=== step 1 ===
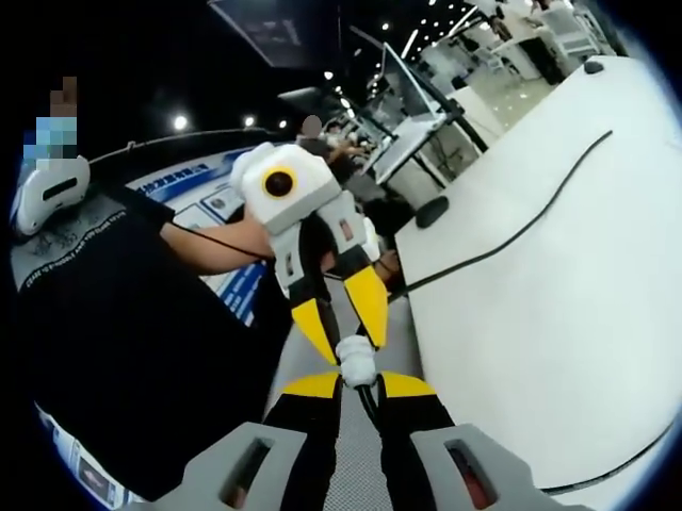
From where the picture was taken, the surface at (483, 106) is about 1300 mm away.
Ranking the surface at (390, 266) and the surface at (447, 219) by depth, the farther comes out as the surface at (390, 266).
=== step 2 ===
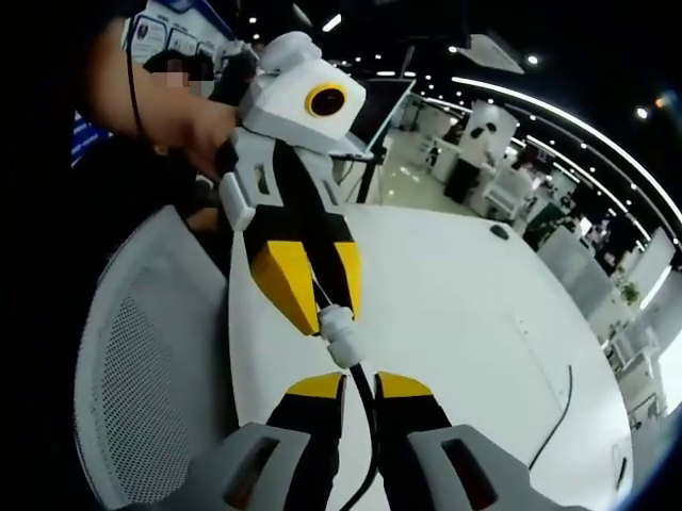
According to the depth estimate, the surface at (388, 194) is 2749 mm from the camera.
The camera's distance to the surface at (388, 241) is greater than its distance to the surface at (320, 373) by 258 mm.
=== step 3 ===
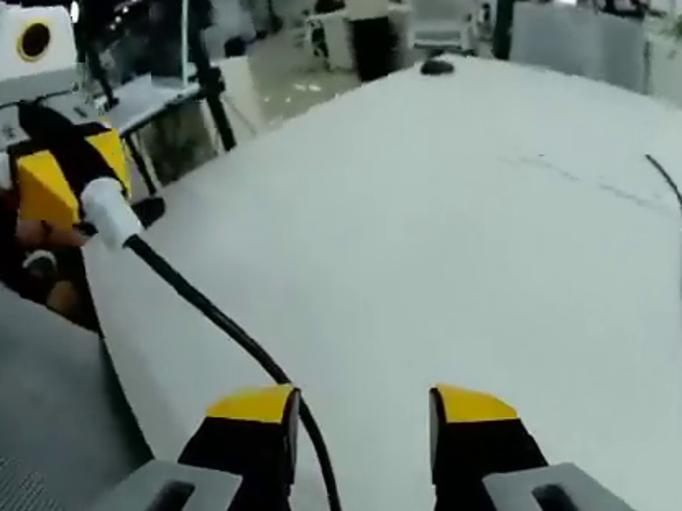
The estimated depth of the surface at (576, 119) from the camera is 539 mm.
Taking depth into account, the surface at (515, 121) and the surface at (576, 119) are 146 mm apart.
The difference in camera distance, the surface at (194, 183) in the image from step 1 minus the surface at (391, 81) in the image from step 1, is 966 mm.
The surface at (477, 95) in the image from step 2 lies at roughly 3806 mm from the camera.
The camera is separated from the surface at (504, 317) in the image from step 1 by 217 mm.
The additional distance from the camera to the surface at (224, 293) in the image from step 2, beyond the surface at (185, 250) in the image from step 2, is 74 mm.
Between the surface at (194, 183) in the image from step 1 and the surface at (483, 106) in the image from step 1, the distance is 2568 mm.
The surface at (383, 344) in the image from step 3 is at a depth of 285 mm.
